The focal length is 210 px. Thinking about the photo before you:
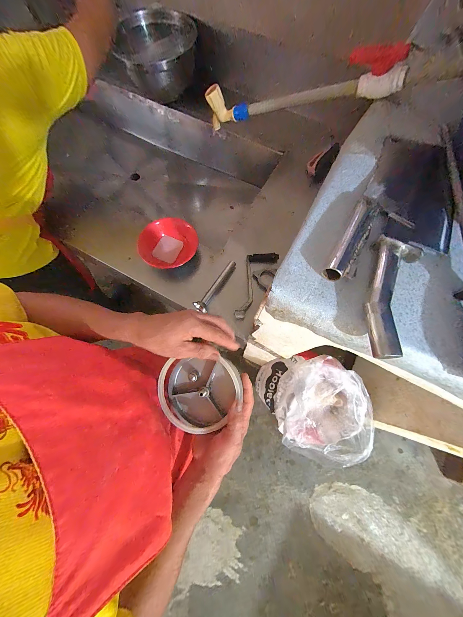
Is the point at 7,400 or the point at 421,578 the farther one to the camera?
the point at 421,578

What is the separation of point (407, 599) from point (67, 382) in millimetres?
1876

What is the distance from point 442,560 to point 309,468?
0.76 meters

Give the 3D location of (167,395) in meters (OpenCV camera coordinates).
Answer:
(-0.114, 0.154, 0.382)

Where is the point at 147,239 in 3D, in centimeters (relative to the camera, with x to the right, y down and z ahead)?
(-25.3, -20.9, 64.7)

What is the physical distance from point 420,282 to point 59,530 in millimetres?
429

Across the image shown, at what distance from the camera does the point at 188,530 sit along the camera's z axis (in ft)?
1.03

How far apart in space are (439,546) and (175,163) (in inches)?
91.44

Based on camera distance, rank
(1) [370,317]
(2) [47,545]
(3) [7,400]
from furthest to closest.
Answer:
(1) [370,317] > (3) [7,400] > (2) [47,545]

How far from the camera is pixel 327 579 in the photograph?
3.420 feet

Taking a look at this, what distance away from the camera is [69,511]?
0.17 metres

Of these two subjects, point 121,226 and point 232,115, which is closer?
point 232,115

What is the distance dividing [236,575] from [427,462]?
1.19 m

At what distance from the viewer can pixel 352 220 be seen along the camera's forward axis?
0.922ft

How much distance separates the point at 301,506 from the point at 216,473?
1240 millimetres

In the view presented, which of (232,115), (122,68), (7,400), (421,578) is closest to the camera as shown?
(7,400)

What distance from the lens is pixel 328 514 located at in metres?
1.13

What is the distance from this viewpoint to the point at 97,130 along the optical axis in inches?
37.46

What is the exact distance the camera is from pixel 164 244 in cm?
66.1

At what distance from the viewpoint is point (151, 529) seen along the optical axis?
0.710ft

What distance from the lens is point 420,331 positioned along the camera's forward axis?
25.0cm

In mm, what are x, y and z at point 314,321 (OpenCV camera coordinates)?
(103, 16, 267)

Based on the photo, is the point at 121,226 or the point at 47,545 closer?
the point at 47,545
